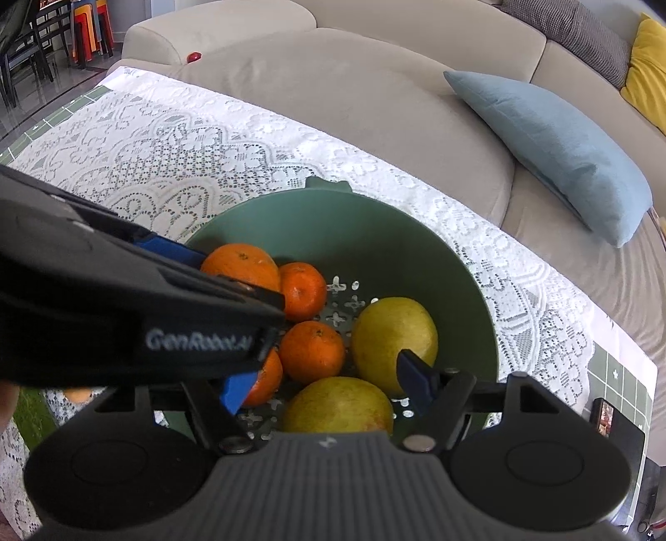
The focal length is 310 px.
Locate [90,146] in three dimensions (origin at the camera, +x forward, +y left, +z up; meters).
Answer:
(0.327, 0.350, 0.196)

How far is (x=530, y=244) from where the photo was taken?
0.377m

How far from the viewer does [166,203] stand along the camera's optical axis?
0.288 meters

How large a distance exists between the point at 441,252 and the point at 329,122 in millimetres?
309

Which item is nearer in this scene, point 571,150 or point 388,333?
point 388,333

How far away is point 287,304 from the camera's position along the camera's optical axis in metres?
0.216

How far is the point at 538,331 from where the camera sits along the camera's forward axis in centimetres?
27.5

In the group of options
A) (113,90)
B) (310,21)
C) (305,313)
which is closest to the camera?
(305,313)

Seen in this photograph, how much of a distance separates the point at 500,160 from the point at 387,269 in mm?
399

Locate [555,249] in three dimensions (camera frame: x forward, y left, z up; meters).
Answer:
(0.374, -0.337, 0.046)

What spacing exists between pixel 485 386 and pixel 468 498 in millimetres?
49

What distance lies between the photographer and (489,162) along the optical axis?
445 mm

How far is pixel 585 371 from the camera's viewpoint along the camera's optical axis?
0.843 feet

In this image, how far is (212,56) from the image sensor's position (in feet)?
1.802

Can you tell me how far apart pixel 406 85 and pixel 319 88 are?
0.181 metres

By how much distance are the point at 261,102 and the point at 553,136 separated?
483mm

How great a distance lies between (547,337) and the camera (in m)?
0.273

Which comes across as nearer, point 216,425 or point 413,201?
point 216,425

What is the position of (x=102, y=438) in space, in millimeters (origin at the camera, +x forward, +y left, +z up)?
(48, 49, -35)

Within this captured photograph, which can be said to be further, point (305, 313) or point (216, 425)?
point (305, 313)

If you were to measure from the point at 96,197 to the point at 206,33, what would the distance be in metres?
0.618

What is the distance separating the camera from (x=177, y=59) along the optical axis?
542 millimetres

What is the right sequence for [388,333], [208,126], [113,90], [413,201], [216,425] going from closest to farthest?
1. [216,425]
2. [388,333]
3. [413,201]
4. [208,126]
5. [113,90]
